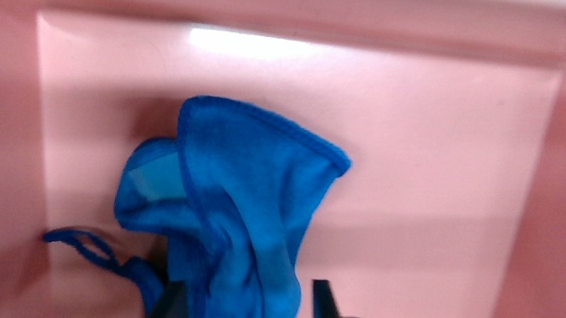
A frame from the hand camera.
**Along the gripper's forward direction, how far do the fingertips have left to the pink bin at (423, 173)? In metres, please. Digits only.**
0.069

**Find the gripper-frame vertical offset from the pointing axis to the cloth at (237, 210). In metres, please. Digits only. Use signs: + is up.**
0.033

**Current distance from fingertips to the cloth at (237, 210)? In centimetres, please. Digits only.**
4.3

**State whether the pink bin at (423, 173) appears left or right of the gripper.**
right

